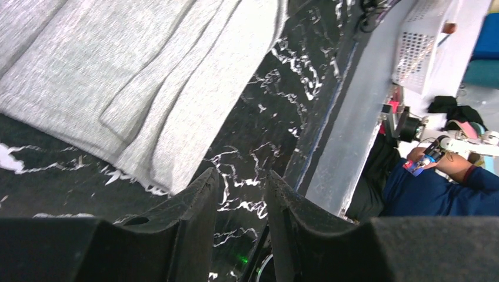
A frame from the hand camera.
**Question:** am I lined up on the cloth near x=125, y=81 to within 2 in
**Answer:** No

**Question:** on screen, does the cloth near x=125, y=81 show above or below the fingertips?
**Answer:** Above

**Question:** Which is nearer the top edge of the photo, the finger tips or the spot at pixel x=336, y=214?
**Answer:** The finger tips

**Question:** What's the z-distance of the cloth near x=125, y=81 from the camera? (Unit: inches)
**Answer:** 7 in

